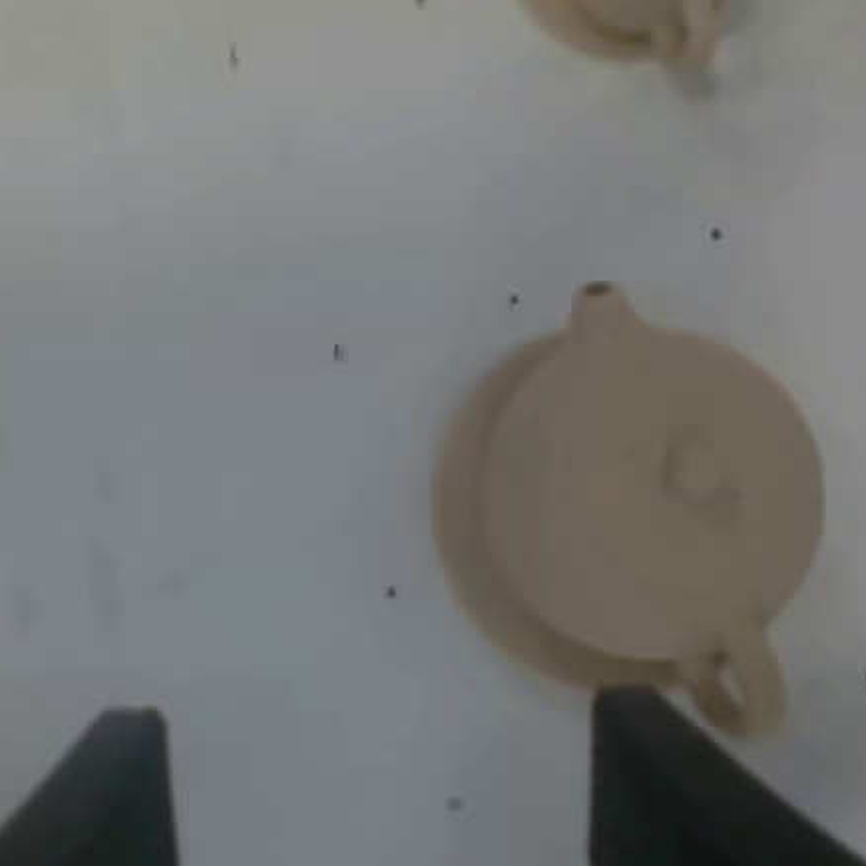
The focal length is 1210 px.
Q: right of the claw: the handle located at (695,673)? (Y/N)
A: Y
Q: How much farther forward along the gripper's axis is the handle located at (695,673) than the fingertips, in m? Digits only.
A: 0.177
